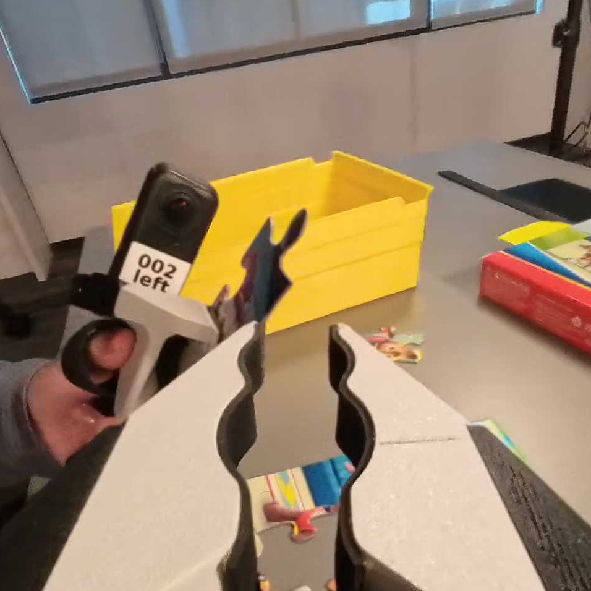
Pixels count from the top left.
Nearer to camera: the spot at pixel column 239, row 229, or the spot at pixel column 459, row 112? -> spot at pixel column 239, row 229
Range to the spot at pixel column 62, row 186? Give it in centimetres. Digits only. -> 289
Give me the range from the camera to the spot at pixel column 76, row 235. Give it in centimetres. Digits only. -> 301
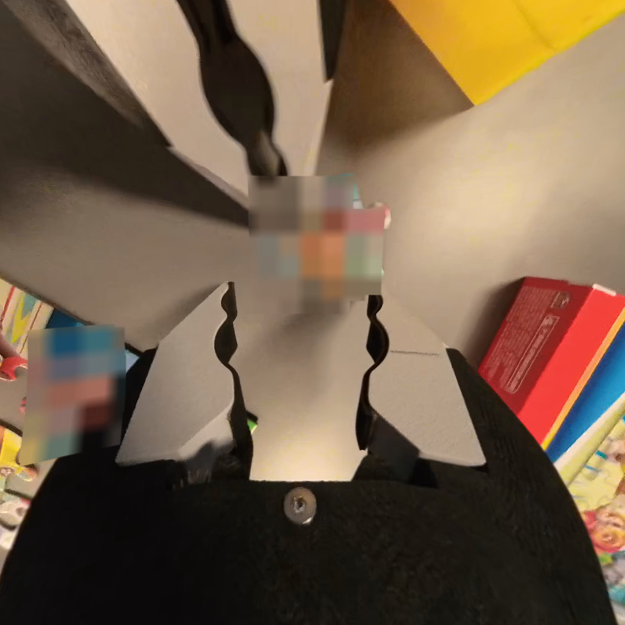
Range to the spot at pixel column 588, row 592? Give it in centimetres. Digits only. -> 5
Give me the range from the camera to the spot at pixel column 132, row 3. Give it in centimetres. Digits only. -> 7
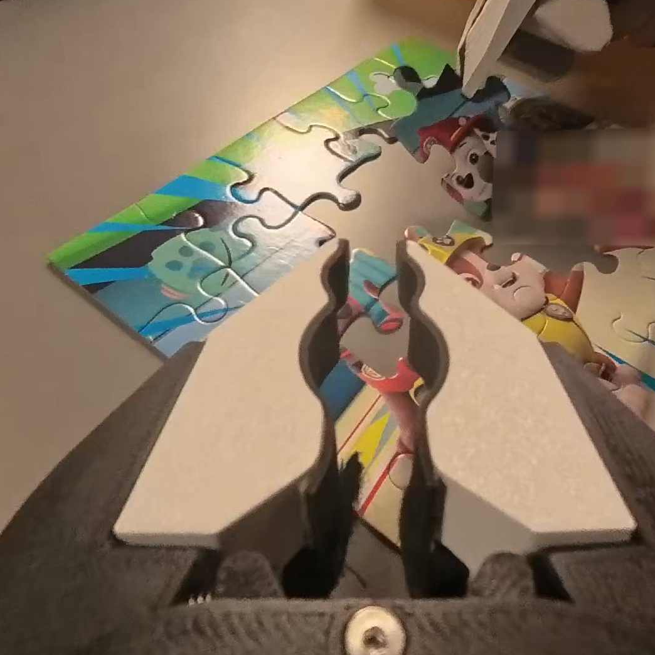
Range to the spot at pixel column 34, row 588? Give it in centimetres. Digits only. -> 6
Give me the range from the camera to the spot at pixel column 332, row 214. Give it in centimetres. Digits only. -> 23
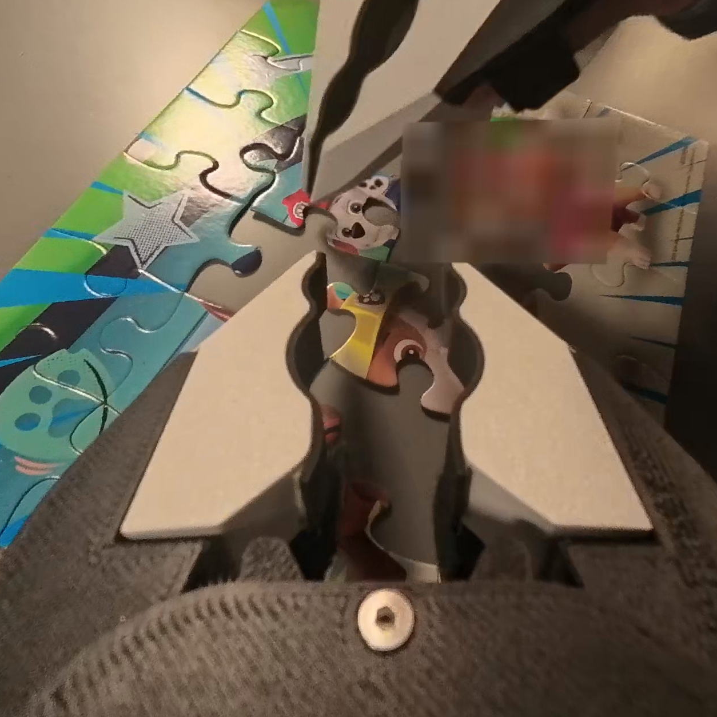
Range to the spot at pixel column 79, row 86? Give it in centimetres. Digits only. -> 20
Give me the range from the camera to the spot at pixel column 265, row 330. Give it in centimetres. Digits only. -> 10
